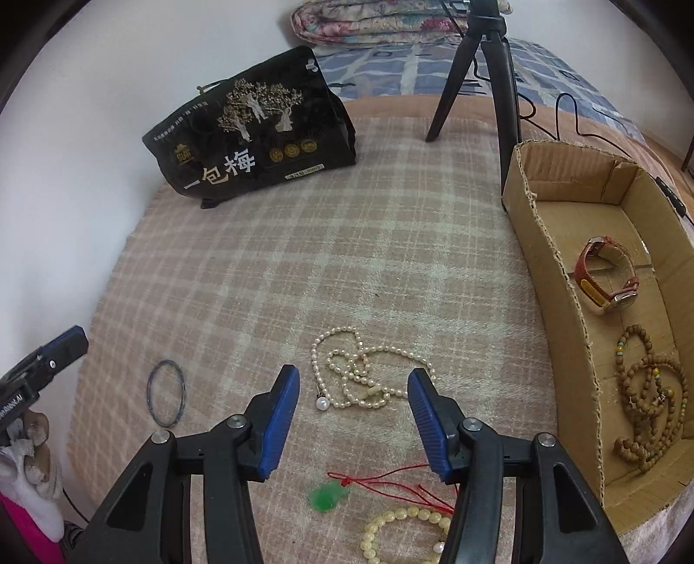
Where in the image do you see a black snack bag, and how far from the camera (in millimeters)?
(256, 135), 230 millimeters

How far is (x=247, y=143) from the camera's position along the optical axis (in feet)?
0.782

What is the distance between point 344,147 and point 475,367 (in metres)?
0.237

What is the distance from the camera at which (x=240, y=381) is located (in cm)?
19.2

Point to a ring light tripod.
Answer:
(502, 66)

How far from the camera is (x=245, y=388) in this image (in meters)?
0.188

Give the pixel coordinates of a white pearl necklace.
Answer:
[361,372]

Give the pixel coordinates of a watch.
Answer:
[607, 277]

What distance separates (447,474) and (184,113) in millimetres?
352

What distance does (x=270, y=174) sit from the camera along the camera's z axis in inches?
10.70

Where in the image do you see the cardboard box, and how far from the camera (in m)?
(560, 277), 0.104 m

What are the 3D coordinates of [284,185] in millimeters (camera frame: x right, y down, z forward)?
(-75, -134, 283)

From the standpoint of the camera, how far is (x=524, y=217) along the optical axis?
0.469ft

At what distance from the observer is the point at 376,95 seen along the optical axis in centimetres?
36.8

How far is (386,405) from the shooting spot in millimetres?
158

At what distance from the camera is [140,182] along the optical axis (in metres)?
0.371

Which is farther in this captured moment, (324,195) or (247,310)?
(324,195)

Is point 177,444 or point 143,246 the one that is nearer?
point 177,444

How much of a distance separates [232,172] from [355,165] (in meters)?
0.144

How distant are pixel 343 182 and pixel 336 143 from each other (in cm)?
4.3

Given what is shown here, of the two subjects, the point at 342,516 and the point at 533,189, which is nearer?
the point at 342,516

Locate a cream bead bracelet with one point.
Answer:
(402, 521)

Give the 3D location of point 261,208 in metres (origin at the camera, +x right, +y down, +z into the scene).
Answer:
(-0.098, -0.103, 0.275)
